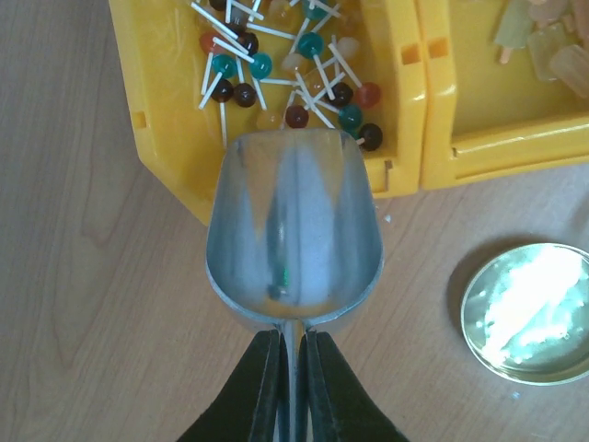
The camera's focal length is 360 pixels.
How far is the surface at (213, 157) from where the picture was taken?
It's 8.3 inches away.
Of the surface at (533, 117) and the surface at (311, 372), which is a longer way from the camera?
My answer is the surface at (533, 117).
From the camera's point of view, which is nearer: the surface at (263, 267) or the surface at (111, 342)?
Closer: the surface at (263, 267)
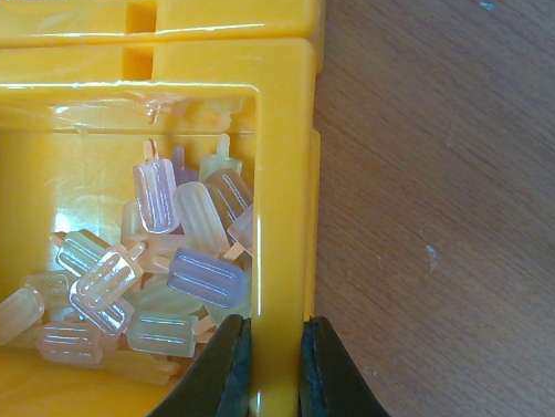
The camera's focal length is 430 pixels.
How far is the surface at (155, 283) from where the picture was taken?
It's 6.5 inches away.
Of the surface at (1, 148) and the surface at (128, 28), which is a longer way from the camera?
My answer is the surface at (1, 148).
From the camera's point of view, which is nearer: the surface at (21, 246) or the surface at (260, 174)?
Closer: the surface at (260, 174)
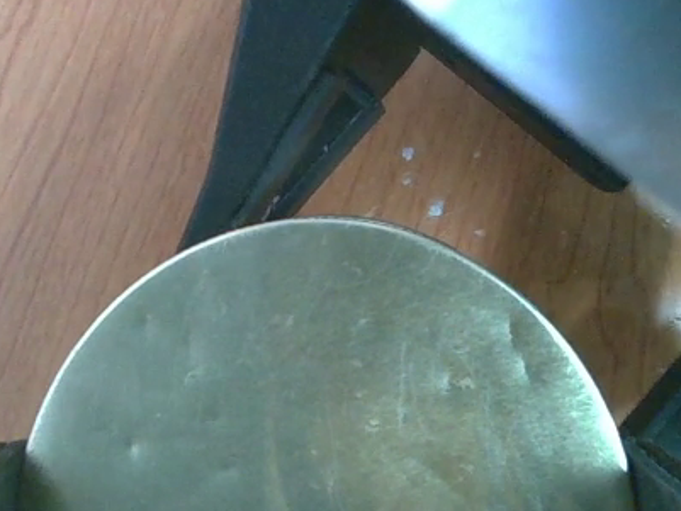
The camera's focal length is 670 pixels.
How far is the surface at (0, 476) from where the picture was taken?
It's 3.3 inches away.
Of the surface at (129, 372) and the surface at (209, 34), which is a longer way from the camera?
My answer is the surface at (209, 34).
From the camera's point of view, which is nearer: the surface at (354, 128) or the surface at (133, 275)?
Closer: the surface at (354, 128)
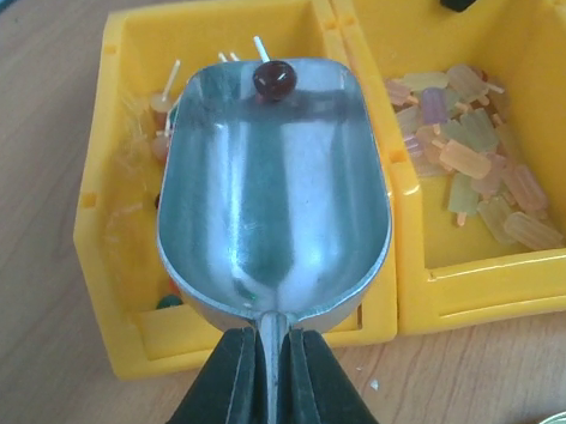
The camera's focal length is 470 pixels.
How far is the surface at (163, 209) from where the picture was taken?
It's 4.6 inches away.
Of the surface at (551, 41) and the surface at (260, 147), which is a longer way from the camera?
My answer is the surface at (551, 41).
